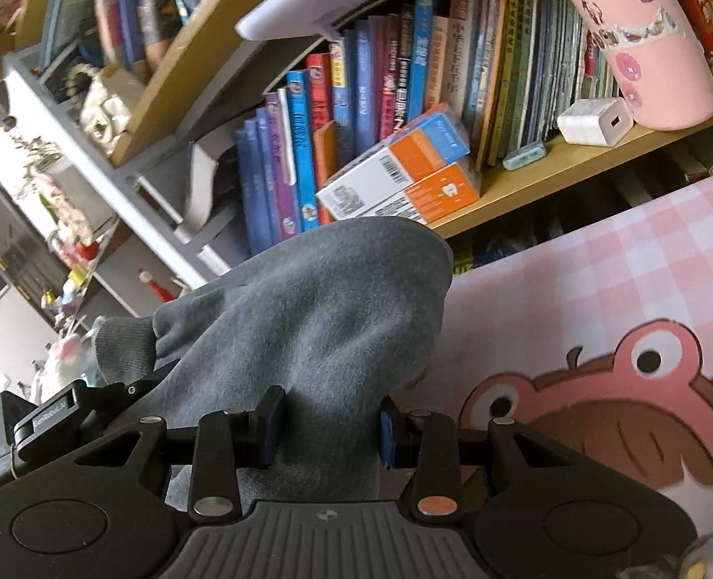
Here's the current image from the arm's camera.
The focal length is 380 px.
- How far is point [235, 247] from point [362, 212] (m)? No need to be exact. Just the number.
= 0.24
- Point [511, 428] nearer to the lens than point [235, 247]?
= yes
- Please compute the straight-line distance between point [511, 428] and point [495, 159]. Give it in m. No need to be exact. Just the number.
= 0.29
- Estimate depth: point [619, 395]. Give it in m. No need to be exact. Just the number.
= 0.14
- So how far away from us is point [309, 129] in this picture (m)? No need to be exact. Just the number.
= 0.36
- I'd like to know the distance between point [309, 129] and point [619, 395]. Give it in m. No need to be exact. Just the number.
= 0.35
